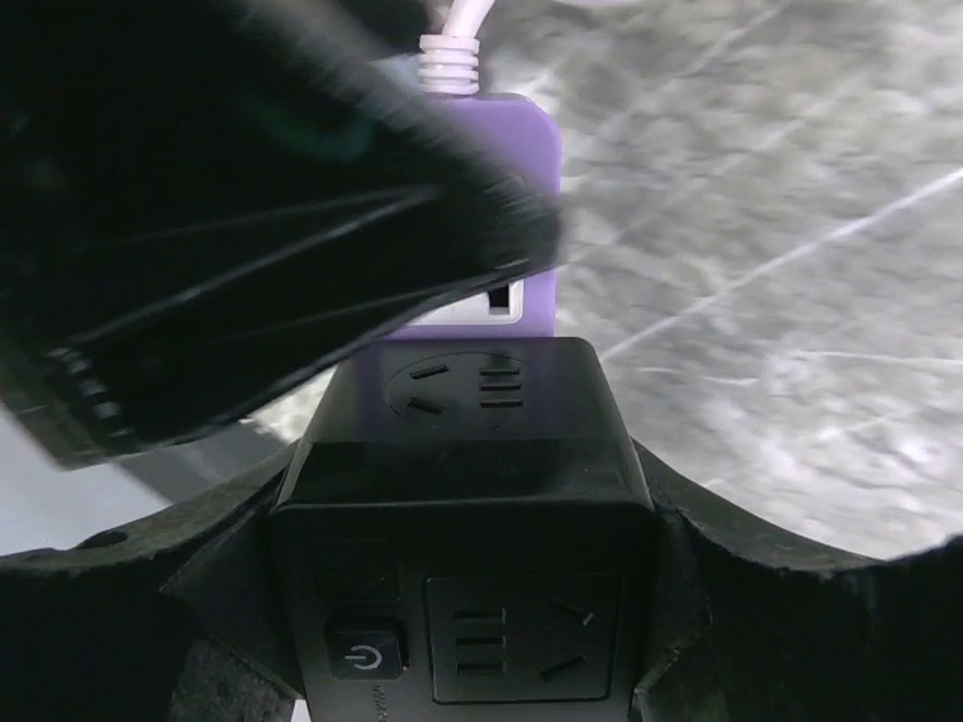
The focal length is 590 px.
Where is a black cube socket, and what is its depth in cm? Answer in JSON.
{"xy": [462, 522], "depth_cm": 8.6}
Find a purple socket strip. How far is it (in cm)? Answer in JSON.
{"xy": [509, 127], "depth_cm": 11.6}
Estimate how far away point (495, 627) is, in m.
0.094
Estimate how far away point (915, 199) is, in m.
0.190
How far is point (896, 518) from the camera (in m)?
0.241
